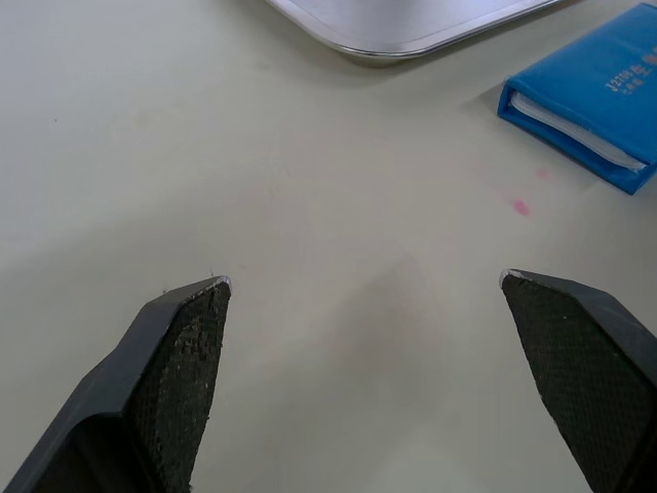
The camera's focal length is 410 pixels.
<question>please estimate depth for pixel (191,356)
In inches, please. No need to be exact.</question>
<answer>3 in.</answer>
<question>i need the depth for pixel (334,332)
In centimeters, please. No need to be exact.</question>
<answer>15 cm.</answer>
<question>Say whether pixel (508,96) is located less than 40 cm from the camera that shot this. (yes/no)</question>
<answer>Yes.</answer>
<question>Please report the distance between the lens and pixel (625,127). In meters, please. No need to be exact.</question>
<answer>0.20 m.</answer>
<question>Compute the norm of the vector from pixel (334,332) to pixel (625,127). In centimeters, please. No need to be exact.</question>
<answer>18 cm.</answer>
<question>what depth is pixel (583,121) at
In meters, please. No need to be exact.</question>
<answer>0.20 m.</answer>
